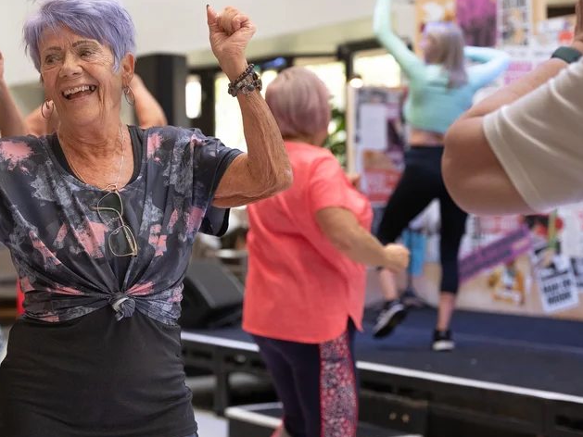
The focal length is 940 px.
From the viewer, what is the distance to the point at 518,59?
608 centimetres

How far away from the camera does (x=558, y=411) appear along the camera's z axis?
3658 mm

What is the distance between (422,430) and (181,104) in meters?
3.45

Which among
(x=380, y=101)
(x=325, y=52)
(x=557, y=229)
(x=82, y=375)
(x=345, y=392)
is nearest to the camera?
(x=82, y=375)

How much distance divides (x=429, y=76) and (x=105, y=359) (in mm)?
3560

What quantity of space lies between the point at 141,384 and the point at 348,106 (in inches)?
226

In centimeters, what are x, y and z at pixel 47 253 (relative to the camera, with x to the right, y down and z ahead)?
(-42, 6, 161)

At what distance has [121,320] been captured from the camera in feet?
5.40

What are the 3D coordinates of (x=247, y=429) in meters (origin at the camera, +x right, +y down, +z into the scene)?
(-0.22, 1.05, 4.67)

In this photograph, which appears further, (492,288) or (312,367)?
(492,288)

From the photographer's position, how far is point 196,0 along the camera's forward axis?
28.0ft

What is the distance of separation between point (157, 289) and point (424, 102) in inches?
135

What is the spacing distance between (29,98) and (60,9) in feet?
25.2

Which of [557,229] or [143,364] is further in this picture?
[557,229]

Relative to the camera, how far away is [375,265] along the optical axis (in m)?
2.74

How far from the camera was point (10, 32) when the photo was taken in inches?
360

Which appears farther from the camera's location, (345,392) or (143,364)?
(345,392)

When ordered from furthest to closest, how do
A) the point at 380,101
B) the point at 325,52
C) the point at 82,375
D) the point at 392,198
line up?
the point at 325,52 > the point at 380,101 > the point at 392,198 > the point at 82,375

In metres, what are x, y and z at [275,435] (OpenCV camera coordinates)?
(-0.05, 0.68, 2.94)

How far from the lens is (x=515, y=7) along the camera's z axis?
6.10 meters

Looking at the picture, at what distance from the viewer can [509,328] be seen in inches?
229

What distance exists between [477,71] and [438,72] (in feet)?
0.72

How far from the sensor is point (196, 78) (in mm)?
10137
